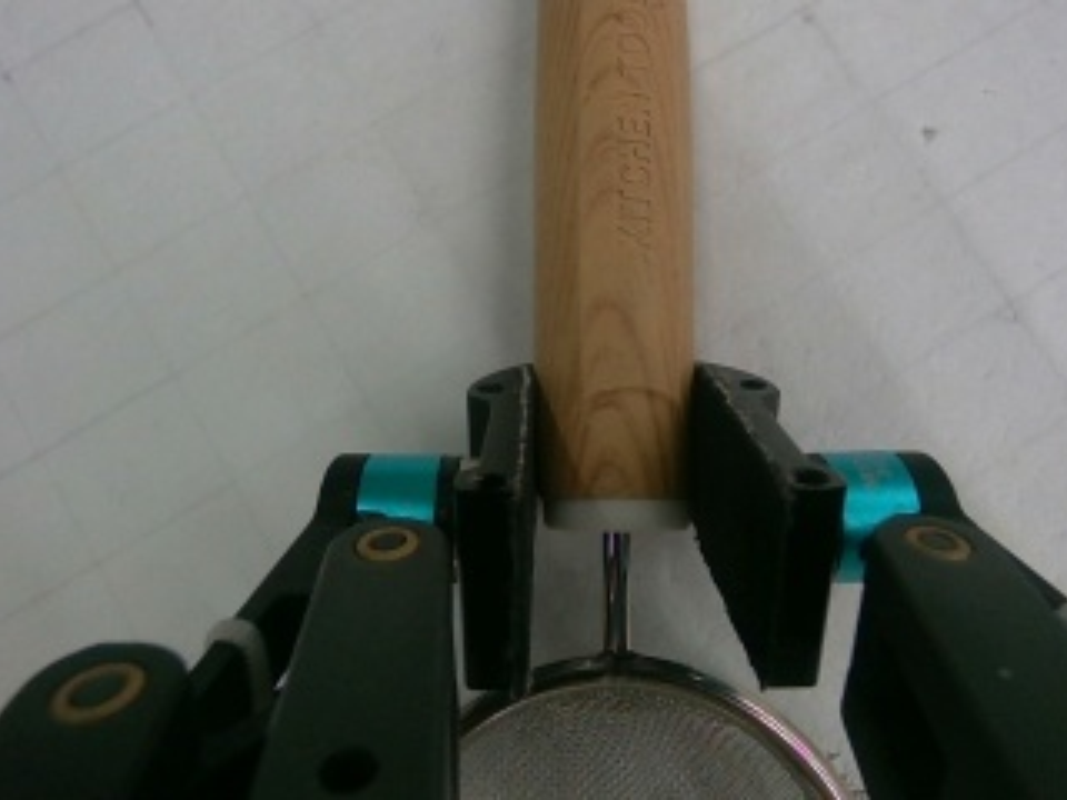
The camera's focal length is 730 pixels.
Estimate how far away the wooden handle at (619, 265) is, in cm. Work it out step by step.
Actual span ≈ 1.9 cm
Edge pixels: (538, 265), (688, 265)
Span in pixels = 688 - 538 = 150 px
Distance = focal length * actual span / span in pixels = 730 * 1.9 / 150 = 9.2 cm
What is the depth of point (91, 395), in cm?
11.6
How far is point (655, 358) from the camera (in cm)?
9.0
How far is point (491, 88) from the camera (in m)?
0.120
